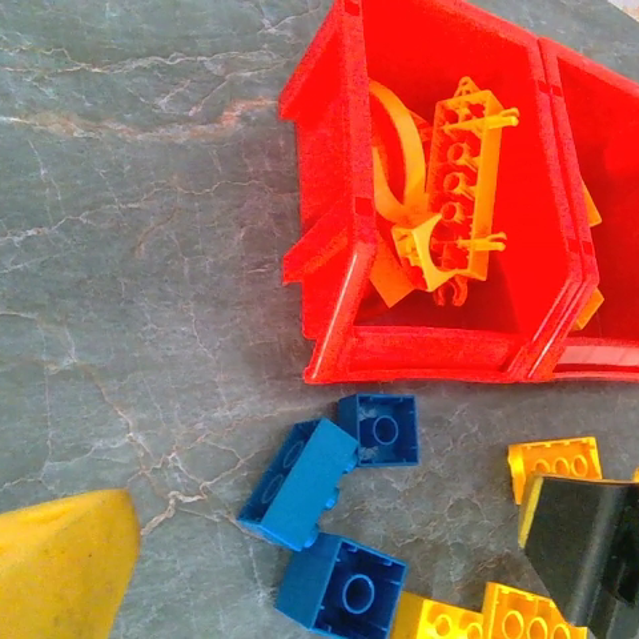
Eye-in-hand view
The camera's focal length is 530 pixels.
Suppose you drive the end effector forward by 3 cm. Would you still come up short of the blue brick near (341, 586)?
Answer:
Yes
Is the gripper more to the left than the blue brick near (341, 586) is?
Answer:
No
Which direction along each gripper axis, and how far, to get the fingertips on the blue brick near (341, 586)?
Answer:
Left by 1.7 cm / down by 9.8 cm / forward by 5.9 cm
